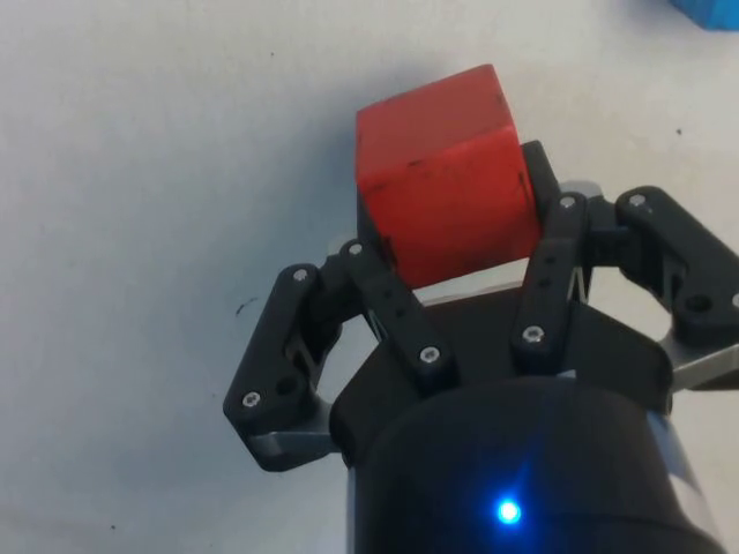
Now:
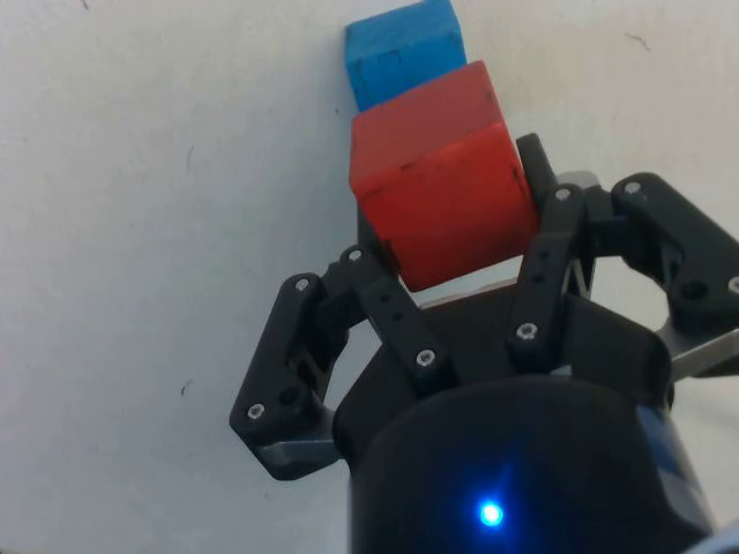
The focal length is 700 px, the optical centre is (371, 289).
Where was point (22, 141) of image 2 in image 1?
out of view
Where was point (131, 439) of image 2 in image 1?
[147, 363]
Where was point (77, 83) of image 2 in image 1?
out of view
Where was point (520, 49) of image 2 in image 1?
out of view
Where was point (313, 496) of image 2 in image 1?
[342, 480]
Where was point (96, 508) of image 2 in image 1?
[61, 446]
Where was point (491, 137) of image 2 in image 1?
moved
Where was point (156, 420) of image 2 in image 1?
[191, 345]
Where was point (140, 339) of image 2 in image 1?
[218, 230]
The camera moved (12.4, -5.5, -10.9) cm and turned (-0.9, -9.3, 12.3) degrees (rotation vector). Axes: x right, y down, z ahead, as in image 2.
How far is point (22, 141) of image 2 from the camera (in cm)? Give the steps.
In image 1: out of view, so can't triangulate
Estimated depth ≈ 36.4 cm
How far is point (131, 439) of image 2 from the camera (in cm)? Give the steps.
In image 1: (147, 363)
Lens distortion: small
Corrected for the turn = (147, 363) rotated by (0.9, 9.3, -12.3) degrees = (285, 382)
Parallax in x = 285 − 131 = 154 px
Pixels from centre = 285 − 371 = -86 px
Depth = (focal length × move right − pixels from centre × move ahead) ÷ parallax = (700 × 12.4 − (-86) × (-10.9)) ÷ 154 = (8680 − 937.4) ÷ 154 = 7742.6 ÷ 154 = 50.3 cm
